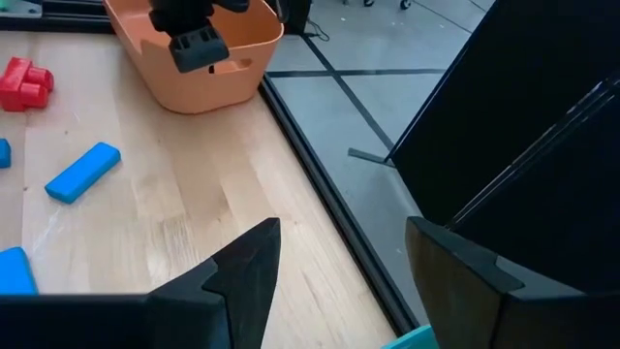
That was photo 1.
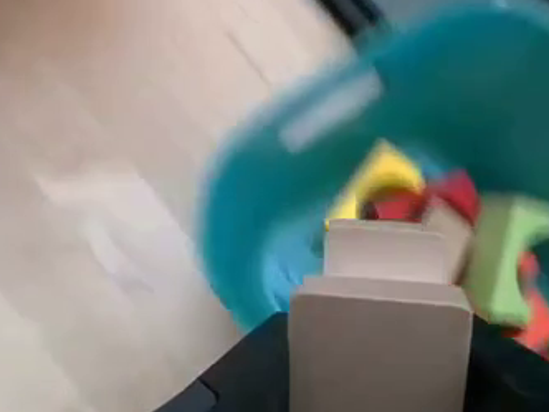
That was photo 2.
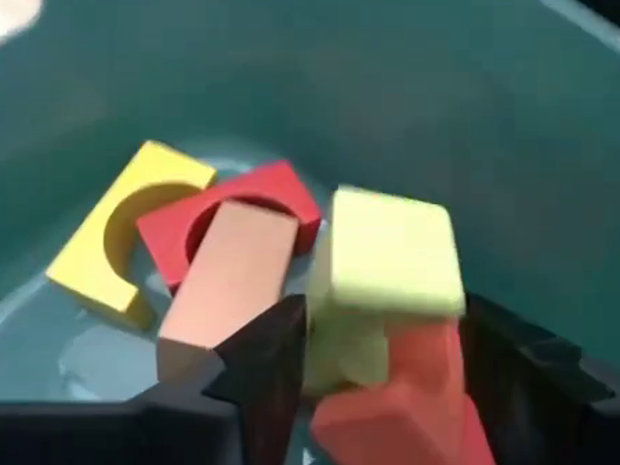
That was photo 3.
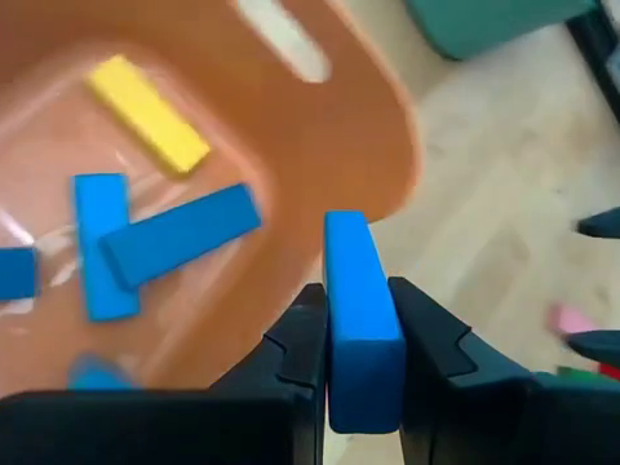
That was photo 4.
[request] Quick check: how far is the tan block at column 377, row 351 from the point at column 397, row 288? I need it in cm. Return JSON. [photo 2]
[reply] {"result_cm": 1.1}
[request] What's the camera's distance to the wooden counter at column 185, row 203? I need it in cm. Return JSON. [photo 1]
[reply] {"result_cm": 35.1}
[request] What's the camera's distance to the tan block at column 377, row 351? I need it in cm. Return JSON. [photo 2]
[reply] {"result_cm": 8.7}
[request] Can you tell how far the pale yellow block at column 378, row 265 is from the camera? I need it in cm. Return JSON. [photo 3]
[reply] {"result_cm": 9.8}
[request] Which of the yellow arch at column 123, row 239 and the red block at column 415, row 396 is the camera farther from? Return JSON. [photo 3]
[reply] {"result": "yellow arch"}
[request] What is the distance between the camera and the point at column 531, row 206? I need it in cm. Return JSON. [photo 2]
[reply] {"result_cm": 27.2}
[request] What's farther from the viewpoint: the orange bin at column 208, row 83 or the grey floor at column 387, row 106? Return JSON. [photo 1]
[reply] {"result": "grey floor"}
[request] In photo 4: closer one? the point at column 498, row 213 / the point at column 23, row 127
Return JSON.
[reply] {"result": "point at column 23, row 127"}
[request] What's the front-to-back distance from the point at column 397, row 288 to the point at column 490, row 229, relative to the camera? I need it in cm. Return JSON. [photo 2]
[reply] {"result_cm": 18.9}
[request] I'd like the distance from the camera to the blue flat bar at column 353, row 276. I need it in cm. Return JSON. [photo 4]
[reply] {"result_cm": 10.0}
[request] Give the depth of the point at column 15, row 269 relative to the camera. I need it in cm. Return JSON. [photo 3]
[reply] {"result_cm": 16.8}
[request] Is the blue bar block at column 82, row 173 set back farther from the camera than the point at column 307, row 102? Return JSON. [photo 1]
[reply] {"result": false}
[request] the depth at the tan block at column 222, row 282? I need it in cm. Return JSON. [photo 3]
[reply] {"result_cm": 13.9}
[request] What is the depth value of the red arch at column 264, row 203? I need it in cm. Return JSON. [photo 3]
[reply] {"result_cm": 16.7}
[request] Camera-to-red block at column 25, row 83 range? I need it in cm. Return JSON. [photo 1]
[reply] {"result_cm": 36.3}
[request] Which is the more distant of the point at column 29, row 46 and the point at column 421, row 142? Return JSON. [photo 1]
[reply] {"result": "point at column 421, row 142"}
